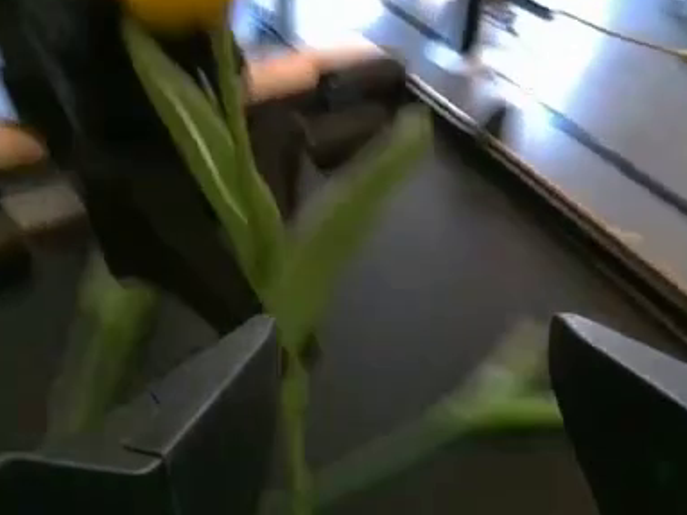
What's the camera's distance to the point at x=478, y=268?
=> 49.8 centimeters
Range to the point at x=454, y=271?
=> 49.4 centimeters
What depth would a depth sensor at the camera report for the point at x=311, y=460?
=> 37.7 centimeters
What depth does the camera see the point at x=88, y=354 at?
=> 42.3 centimeters
